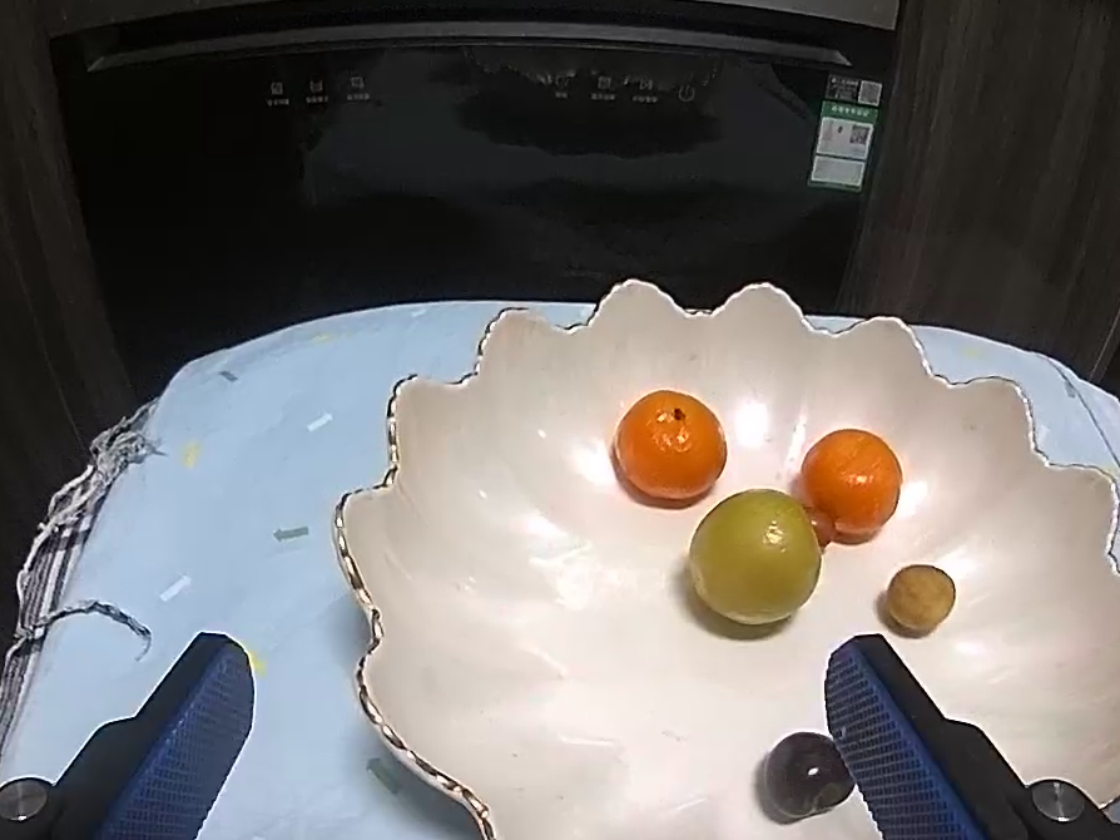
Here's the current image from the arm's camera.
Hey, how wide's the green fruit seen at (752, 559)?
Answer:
1.8 inches
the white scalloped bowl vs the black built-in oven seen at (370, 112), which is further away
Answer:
the black built-in oven
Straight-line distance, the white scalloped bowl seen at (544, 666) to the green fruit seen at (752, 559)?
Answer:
3.1 inches
